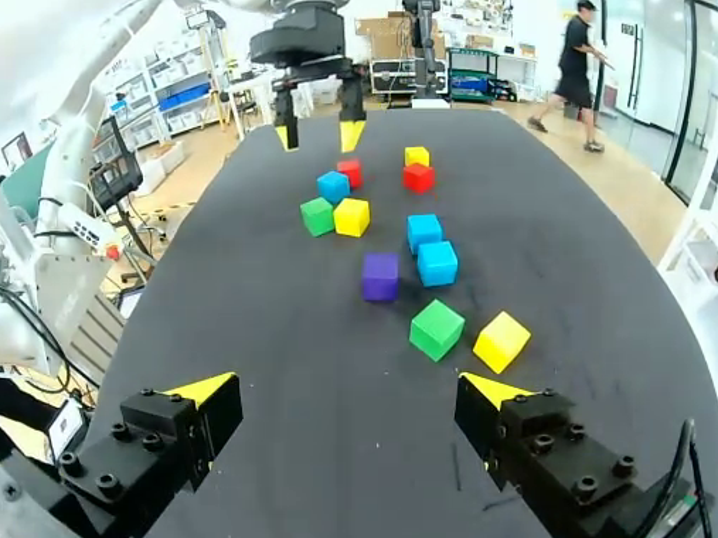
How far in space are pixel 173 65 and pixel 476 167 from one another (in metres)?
4.579

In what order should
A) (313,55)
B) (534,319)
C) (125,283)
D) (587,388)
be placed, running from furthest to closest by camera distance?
(125,283), (313,55), (534,319), (587,388)

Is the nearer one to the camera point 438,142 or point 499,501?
point 499,501

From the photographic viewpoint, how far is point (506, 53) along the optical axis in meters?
3.247

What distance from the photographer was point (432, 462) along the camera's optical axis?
16.7cm

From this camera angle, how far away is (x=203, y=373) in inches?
9.00

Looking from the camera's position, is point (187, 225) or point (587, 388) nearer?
point (587, 388)

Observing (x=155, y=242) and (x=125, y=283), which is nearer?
(x=125, y=283)

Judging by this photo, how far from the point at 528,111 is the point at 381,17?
7.504 ft

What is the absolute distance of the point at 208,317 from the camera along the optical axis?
0.273 m

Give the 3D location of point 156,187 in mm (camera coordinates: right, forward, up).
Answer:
(-2008, 2402, 817)

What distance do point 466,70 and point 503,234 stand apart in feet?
14.201

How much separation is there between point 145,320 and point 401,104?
11.128 feet

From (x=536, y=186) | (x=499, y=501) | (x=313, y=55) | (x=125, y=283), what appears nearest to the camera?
(x=499, y=501)

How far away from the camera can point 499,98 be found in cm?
353.9

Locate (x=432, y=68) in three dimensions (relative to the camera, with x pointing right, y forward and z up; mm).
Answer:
(624, 2076, 1707)

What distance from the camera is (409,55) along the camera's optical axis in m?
2.881

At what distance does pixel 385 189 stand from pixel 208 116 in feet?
14.589

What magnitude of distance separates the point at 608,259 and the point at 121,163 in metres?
2.174

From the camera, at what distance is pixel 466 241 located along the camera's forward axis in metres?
0.319

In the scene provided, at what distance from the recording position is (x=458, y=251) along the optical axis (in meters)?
0.308

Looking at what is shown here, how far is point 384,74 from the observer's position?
3.037 metres

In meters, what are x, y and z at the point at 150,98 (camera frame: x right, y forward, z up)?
(-3.108, 3.121, 2.573)
